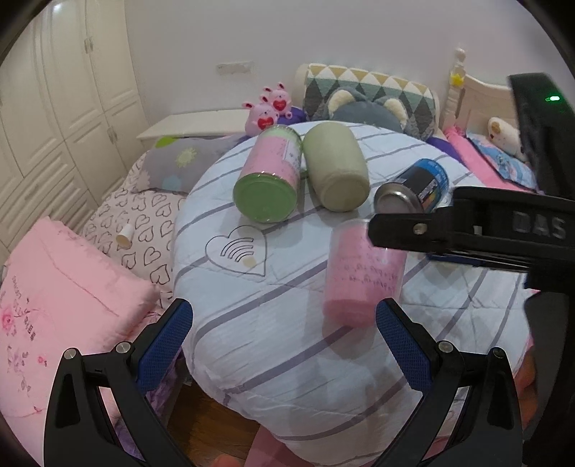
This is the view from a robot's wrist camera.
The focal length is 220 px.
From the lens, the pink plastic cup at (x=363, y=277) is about 13.7 cm away.
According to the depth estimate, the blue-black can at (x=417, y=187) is 19.4 cm from the camera.
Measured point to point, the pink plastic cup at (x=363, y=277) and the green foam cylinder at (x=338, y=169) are 12.7 cm apart.
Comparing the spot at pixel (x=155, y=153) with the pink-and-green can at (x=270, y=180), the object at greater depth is the spot at pixel (x=155, y=153).
